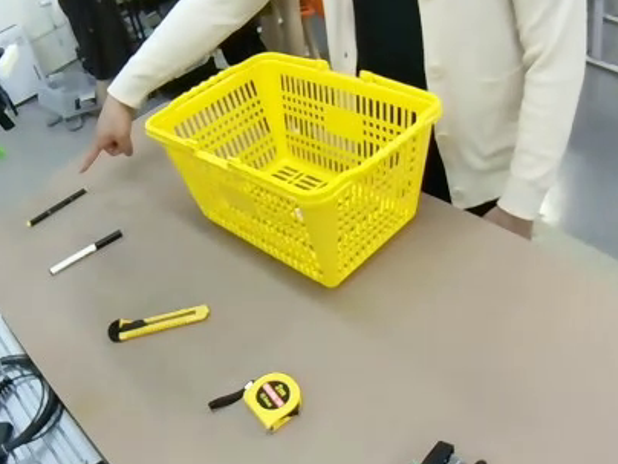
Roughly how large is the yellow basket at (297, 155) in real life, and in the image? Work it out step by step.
Physical size ≈ 39.2 cm
Edges: (152, 117), (416, 201)
Size in pixels = √((416 - 152)² + (201 - 117)²) = 277 px
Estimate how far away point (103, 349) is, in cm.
74.8
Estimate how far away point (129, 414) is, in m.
0.666
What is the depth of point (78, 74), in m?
3.565
